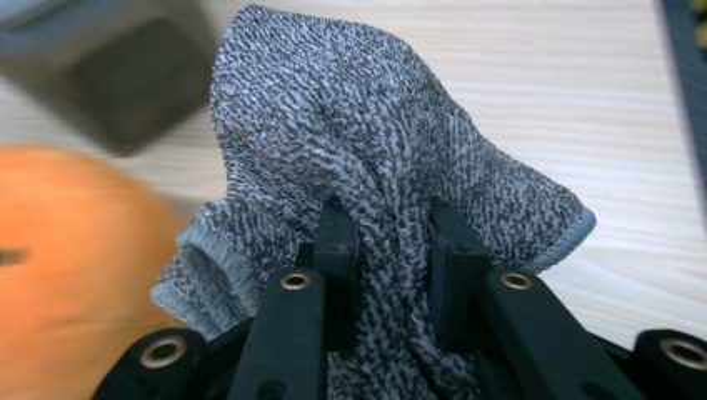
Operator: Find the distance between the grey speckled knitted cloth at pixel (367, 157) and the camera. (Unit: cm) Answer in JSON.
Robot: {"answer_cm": 9.1}
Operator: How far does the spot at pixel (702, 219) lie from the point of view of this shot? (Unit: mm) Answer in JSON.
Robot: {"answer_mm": 190}
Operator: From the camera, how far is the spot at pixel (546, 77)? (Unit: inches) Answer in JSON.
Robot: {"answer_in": 10.2}
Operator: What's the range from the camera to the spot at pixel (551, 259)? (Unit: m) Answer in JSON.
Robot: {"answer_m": 0.103}
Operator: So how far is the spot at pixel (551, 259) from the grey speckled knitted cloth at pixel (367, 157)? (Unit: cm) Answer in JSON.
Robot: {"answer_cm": 6.1}
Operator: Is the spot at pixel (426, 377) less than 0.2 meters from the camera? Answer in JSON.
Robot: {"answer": true}
